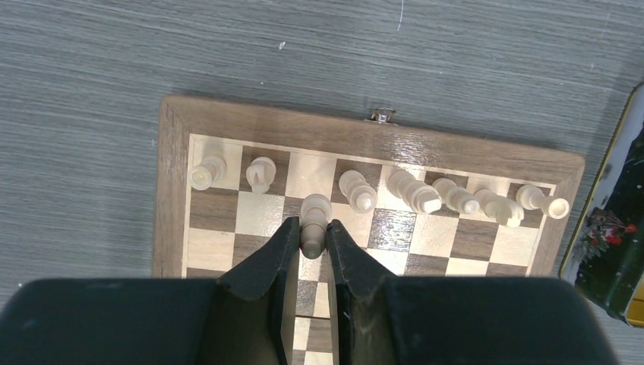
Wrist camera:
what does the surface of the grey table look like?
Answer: it has streaky lines like wood grain.
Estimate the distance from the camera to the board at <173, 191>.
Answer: 214 millimetres
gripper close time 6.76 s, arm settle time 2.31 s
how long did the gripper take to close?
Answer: 6.76 s
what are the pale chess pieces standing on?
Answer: a wooden chess board
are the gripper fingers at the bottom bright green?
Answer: no, the gripper fingers are black.
